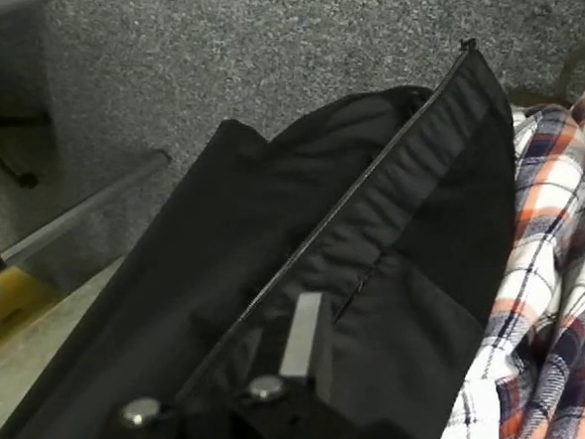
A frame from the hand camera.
**What's the camera depth reading for the surface at x=146, y=320? [metres]**
0.41

**Give me the depth of the surface at x=191, y=66. [metres]**
2.08

**I need to know which is nearer the camera, the surface at x=290, y=225 or the surface at x=113, y=191.**
surface at x=290, y=225

**Say the depth of the surface at x=301, y=95. [metres]**
1.91

**depth of the surface at x=85, y=92
[metres]**
2.42

